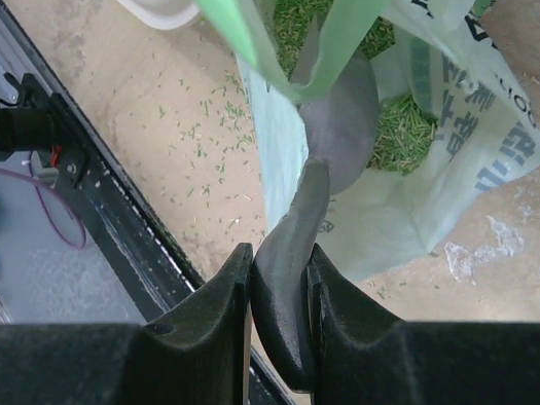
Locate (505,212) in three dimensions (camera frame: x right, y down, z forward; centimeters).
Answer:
(17.1, 0.7, 28.6)

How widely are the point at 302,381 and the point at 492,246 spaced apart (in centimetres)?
25.3

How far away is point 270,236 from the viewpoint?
0.134 meters

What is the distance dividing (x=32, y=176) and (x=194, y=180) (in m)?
0.366

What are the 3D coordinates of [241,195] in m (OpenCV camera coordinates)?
(-0.030, -0.007, 0.433)

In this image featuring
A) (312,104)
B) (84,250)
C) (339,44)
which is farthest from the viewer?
(84,250)

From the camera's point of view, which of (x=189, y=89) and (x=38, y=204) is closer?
(x=189, y=89)

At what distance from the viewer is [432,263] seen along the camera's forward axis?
0.324 meters

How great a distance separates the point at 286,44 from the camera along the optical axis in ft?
1.019

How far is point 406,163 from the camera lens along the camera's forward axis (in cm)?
24.9

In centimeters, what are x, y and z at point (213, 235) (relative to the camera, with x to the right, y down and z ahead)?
(-6.5, 3.9, 46.9)

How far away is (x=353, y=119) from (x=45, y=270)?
720mm

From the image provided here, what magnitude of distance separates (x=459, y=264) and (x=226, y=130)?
260mm

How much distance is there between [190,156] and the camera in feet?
1.542

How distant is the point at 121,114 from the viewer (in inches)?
21.02

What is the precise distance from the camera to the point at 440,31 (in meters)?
0.161

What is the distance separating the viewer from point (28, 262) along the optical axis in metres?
0.761

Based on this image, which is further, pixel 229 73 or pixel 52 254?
pixel 52 254

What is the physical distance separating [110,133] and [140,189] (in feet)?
0.305

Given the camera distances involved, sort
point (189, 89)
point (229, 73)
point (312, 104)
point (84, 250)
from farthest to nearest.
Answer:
point (84, 250) → point (189, 89) → point (229, 73) → point (312, 104)

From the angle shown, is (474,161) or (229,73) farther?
(229,73)

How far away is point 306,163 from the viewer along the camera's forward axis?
0.536 ft

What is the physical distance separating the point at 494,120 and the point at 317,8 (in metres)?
0.170
